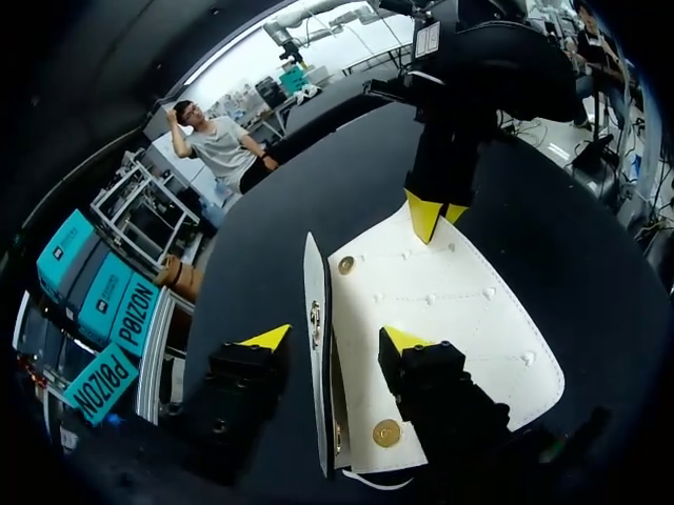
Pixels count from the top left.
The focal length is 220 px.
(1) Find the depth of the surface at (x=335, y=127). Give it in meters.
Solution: ~0.903 m.
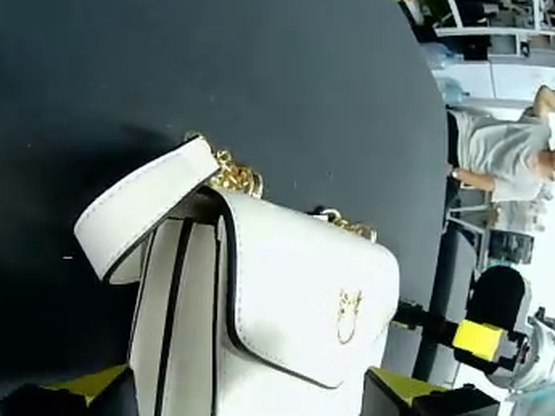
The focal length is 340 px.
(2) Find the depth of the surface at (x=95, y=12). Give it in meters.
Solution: ~0.111 m.
